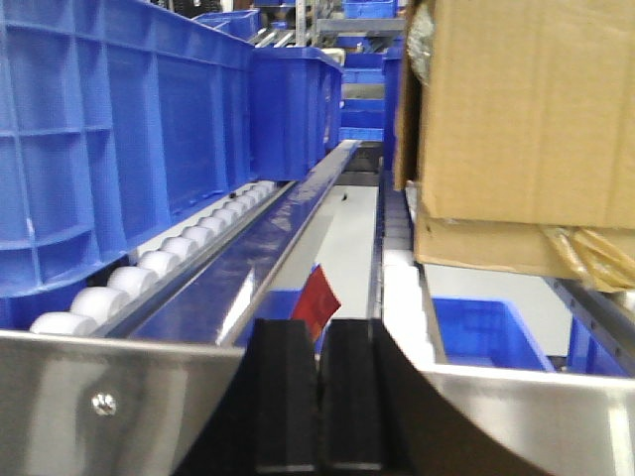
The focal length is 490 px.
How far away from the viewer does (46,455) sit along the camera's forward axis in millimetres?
177

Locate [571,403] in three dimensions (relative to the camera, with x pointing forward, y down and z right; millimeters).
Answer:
(158, 58, 82)

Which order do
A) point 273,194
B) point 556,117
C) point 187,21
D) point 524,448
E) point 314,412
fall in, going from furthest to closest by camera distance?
point 273,194
point 187,21
point 556,117
point 524,448
point 314,412

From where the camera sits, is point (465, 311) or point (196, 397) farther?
point (465, 311)

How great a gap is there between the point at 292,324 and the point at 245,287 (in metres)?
0.14

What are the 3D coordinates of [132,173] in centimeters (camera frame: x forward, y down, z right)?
(32.8, -3.5, -12.4)

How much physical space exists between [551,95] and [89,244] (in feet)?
0.91

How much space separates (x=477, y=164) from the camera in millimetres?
298

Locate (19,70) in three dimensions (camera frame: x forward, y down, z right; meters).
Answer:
(0.226, -0.071, -0.138)

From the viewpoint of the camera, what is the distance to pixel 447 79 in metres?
0.29

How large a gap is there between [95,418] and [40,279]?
0.10 meters

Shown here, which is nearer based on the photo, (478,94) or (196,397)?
(196,397)

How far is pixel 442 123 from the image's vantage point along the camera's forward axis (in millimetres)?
298

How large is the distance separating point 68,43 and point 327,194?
0.28m

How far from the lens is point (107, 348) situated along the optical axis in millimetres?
171

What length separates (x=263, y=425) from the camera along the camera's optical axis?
0.08 meters

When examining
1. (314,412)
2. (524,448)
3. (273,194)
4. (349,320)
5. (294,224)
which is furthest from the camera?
(273,194)

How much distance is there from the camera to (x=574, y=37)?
0.27 metres

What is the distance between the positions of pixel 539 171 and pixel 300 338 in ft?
0.79

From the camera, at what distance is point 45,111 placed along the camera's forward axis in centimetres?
24.2

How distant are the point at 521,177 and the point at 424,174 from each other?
2.25 inches

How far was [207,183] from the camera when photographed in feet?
1.58

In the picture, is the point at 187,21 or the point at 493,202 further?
the point at 187,21
